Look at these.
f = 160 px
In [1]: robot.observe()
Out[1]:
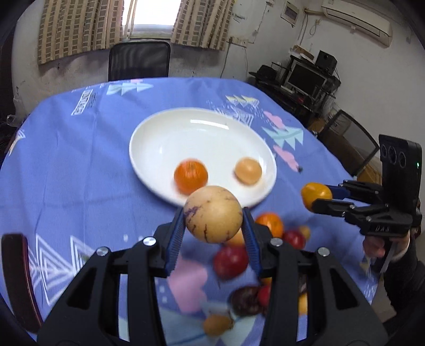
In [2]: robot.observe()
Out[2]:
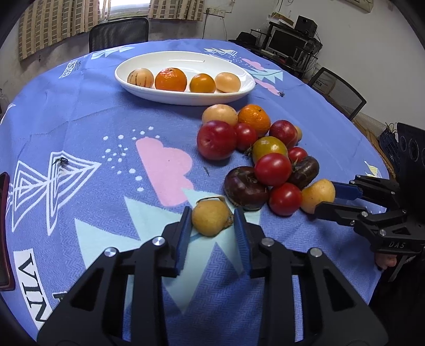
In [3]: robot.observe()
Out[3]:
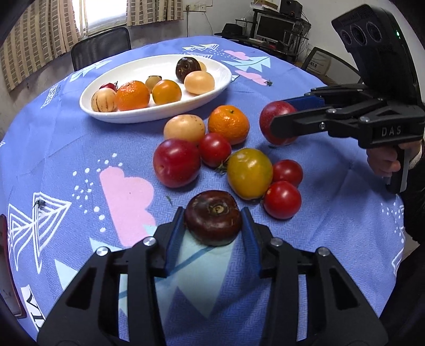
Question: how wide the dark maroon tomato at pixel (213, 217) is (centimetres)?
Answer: Something like 3.7 centimetres.

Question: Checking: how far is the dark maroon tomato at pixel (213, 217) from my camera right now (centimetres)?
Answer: It's roughly 10.3 centimetres from the lens.

